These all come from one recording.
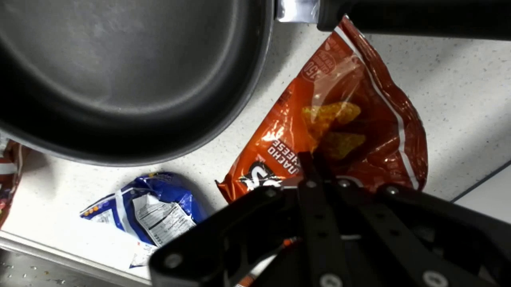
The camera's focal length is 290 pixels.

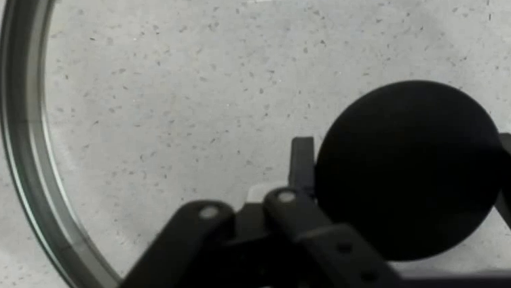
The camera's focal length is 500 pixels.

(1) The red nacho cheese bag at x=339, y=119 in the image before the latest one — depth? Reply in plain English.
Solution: From the lens, the red nacho cheese bag at x=339, y=119 in the image before the latest one is about 15.5 cm away.
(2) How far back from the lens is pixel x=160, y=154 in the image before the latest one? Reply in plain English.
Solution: The range from the camera to pixel x=160, y=154 in the image before the latest one is 27.2 cm.
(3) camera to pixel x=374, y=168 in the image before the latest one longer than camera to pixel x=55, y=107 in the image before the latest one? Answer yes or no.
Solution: No
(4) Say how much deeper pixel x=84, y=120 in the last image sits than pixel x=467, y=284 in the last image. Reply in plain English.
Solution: Behind pixel x=467, y=284 in the last image, at a greater camera distance, sits pixel x=84, y=120 in the last image, by 20.5 cm.
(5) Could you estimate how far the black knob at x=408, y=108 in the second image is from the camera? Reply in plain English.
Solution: The depth of the black knob at x=408, y=108 in the second image is 14.3 cm.
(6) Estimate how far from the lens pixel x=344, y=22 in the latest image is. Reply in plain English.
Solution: The photo places pixel x=344, y=22 in the latest image at a depth of 26.3 cm.
